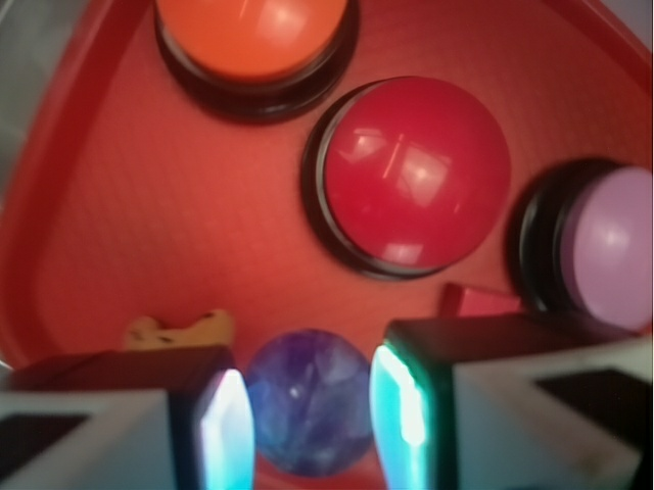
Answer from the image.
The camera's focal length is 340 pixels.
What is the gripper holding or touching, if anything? A purple-blue ball is between the gripper's fingers, and it looks like they are holding it.
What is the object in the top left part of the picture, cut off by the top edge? An orange dome-shaped button with a black base
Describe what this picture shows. A robot gripper has its fingers around a purple-blue ball in a red tray, which also holds orange, red and lilac domed buttons with black bases, a small yellowish object and a small red block-like object.
Estimate the distance from the camera to the spot at (618,113). Give it in cm. Just the number. 15.5
I want to know how far the red tray at (154,224) is from the camera. Give it in cm. Just the number. 15.3
